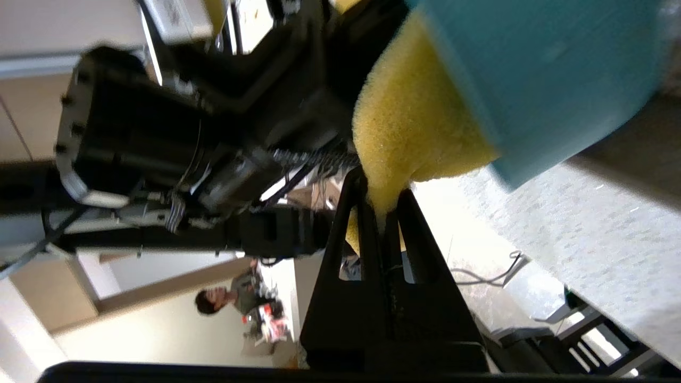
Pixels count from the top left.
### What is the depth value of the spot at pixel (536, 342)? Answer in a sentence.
The camera is 22.8 inches from the spot at pixel (536, 342).

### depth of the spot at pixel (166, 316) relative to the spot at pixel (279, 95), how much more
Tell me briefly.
by 155.3 inches

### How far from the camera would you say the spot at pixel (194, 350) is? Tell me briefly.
Maybe 170.1 inches.

